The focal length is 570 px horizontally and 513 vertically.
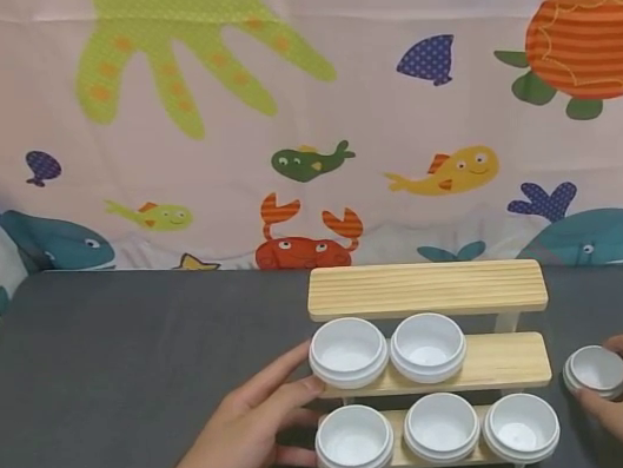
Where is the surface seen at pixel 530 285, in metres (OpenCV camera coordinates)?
(0.182, 0.046, 0.456)

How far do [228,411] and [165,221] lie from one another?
297 mm

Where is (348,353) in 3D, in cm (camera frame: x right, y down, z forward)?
(2.9, 11.0, 47.4)

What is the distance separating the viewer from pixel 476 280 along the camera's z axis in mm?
465

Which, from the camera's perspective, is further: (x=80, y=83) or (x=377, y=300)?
(x=80, y=83)

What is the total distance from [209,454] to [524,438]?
24.8 centimetres

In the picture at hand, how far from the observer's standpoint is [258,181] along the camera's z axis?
2.090 feet

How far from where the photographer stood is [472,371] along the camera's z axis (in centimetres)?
45.3

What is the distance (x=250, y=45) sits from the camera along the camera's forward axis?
1.705 ft

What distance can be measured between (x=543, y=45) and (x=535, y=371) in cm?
30.6

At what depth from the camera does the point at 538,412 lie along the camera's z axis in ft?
1.503

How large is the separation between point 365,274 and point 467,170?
0.183 meters

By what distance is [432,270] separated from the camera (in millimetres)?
481

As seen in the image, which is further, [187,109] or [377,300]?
[187,109]

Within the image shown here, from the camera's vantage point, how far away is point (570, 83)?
1.626 feet

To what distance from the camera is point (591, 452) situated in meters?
0.468

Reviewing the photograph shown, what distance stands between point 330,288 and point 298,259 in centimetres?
22.4

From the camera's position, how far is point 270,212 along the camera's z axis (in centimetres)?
66.3

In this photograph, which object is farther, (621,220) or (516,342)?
(621,220)

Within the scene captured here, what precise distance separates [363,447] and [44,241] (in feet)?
1.569

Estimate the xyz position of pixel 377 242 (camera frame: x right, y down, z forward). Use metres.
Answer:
(0.076, 0.010, 0.671)
